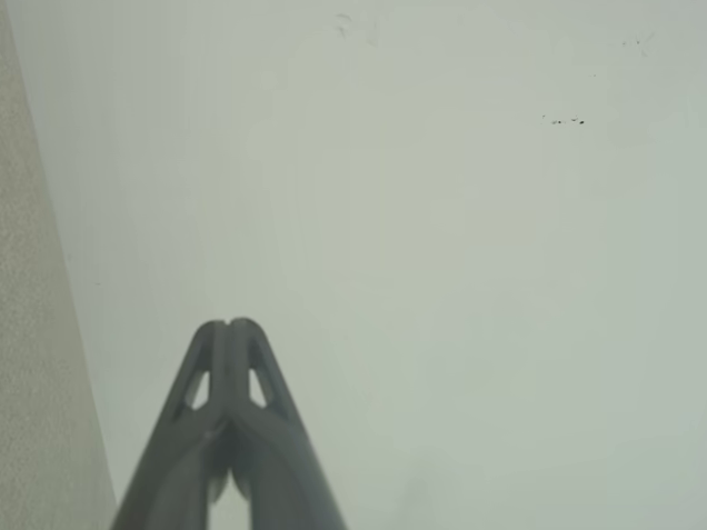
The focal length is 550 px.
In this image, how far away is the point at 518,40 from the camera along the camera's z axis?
584 mm

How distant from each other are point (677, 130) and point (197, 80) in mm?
524

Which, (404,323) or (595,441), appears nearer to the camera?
(404,323)

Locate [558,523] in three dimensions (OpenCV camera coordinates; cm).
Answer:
(34.3, 43.9, 96.1)

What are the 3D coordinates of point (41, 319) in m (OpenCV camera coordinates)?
(-0.197, 0.034, 0.313)

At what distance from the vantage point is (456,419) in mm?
866

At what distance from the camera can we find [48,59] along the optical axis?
0.503 meters

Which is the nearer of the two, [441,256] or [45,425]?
[45,425]

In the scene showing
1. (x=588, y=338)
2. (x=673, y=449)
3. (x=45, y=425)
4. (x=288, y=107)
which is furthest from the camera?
(x=673, y=449)

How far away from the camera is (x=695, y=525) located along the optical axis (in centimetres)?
97.8

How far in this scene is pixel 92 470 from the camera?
0.407 metres

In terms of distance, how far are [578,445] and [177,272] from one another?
0.674 metres

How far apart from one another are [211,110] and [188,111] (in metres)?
0.025

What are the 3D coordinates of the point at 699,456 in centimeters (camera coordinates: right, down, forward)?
(53.3, 29.9, 91.9)

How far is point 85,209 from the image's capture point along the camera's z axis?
587 millimetres

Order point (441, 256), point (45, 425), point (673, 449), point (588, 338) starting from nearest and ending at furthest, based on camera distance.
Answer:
point (45, 425) < point (441, 256) < point (588, 338) < point (673, 449)

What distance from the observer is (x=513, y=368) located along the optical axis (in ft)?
2.707

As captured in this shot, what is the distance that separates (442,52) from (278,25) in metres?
0.166

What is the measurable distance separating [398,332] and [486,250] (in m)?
0.156

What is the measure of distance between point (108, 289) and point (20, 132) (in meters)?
0.390

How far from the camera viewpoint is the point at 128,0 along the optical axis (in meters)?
0.494

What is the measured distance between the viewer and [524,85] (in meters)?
0.609
